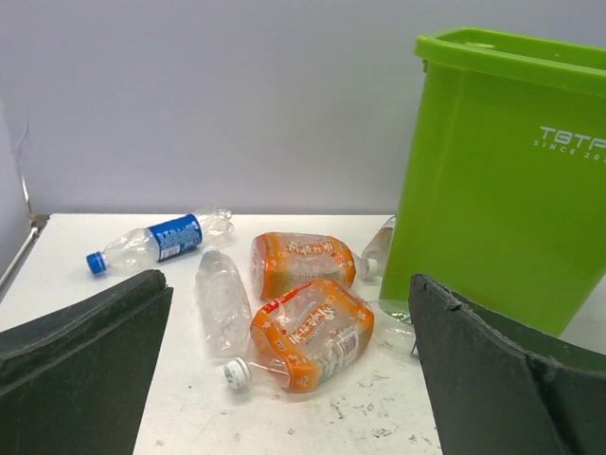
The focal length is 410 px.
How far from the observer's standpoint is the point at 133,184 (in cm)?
74.4

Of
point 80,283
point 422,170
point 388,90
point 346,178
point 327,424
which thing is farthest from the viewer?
point 346,178

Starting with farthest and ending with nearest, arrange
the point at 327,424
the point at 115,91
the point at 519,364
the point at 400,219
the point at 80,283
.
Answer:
1. the point at 115,91
2. the point at 80,283
3. the point at 400,219
4. the point at 327,424
5. the point at 519,364

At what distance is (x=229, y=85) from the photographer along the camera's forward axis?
26.91 inches

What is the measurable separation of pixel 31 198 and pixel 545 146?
0.793 meters

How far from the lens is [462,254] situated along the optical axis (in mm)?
509

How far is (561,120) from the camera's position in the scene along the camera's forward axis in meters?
0.392

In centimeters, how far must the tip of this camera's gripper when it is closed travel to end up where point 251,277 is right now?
49.7

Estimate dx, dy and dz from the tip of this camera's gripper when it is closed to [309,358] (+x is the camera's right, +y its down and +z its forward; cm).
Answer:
(1.3, 13.2, 32.1)

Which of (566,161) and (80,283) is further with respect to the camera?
(80,283)

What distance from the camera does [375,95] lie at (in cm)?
73.9

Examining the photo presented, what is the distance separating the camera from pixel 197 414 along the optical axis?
0.445 m

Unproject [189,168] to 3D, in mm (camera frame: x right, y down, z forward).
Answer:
(-207, -108, 748)

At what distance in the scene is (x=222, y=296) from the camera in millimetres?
525

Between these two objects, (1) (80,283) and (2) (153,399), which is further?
(1) (80,283)

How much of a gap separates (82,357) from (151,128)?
67.1 cm

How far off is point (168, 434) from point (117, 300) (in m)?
0.381

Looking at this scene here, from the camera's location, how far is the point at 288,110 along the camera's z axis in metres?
0.726

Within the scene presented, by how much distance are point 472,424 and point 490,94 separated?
39.2 centimetres

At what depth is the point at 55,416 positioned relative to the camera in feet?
0.268

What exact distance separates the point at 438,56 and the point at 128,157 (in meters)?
0.541

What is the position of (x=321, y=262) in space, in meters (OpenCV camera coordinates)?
(0.027, 0.051, 0.606)

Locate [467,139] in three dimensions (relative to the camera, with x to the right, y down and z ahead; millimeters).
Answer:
(177, -94, 442)

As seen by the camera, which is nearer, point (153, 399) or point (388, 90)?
point (153, 399)

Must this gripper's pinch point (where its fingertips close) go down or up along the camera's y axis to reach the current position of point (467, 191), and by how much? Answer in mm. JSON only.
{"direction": "up", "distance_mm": 60}

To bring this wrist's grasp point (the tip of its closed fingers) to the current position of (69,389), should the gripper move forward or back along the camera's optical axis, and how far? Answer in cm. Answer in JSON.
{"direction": "back", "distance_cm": 6.3}

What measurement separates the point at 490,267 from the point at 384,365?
182mm
